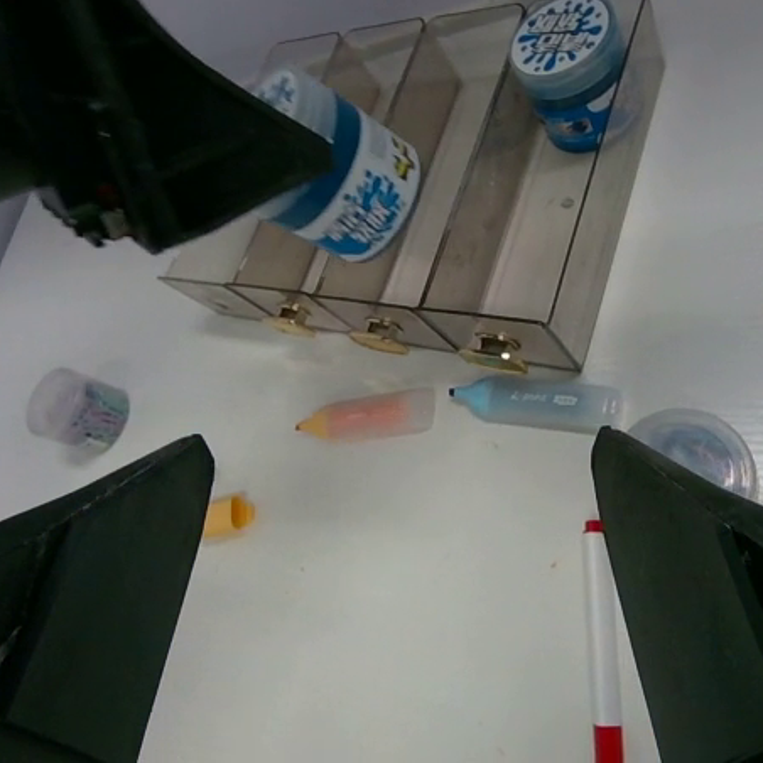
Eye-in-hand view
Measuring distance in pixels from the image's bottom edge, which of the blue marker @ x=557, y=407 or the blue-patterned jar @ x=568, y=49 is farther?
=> the blue-patterned jar
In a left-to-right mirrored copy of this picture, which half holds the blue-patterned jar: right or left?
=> left
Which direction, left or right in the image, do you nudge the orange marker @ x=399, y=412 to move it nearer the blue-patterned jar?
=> right
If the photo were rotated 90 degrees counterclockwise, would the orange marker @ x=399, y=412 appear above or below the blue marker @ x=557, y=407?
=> below
